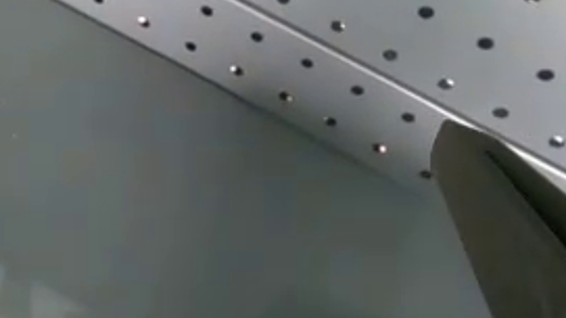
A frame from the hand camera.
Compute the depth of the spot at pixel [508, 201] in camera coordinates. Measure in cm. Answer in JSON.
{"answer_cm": 11.1}
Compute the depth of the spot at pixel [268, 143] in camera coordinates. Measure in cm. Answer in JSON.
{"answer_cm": 33.1}
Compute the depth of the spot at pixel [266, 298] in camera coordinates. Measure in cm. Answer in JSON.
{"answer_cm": 29.3}
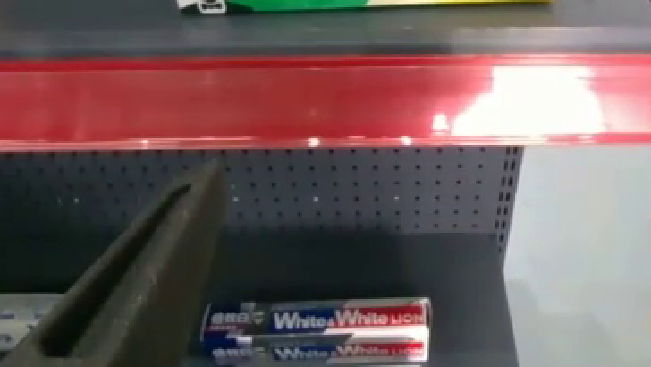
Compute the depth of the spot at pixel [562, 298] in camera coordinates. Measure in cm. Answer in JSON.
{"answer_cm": 113.9}
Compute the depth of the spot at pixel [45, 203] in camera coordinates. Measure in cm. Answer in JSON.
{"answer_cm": 75.2}
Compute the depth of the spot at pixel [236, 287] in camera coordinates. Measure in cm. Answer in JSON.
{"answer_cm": 67.2}
